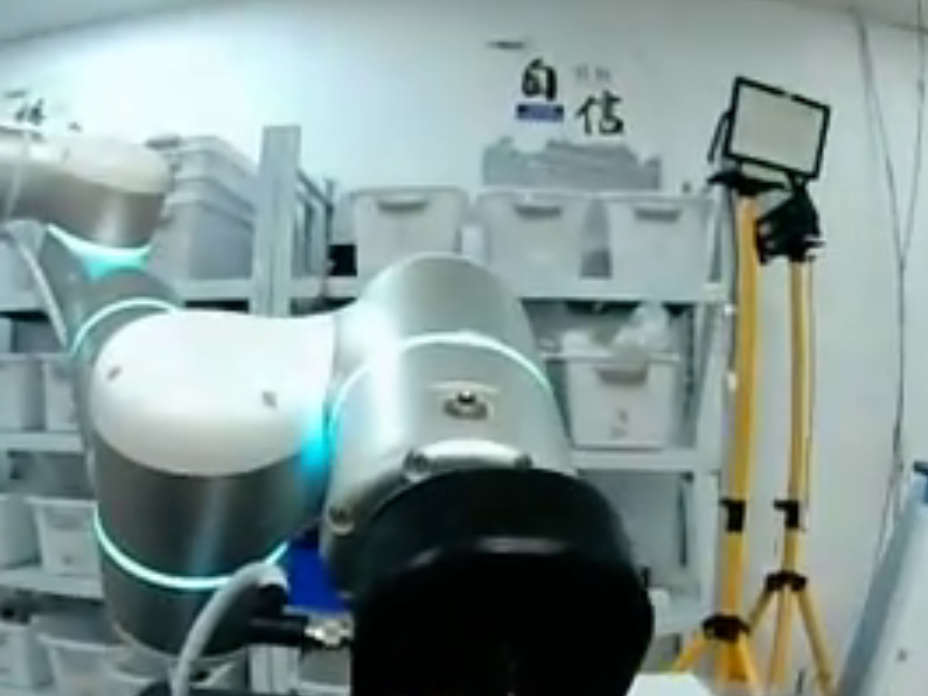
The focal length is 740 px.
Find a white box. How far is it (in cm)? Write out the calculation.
Pixel: (400, 222)
Endpoints: (355, 232), (460, 232)
Apparent span = 460 - 355 = 105 px
Physical span ≈ 26.5 cm
Distance = focal length · physical span / apparent span = 740 · 26.5 / 105 = 186.8 cm
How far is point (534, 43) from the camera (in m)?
2.289
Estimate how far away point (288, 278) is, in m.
1.851
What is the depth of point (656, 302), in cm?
160.6
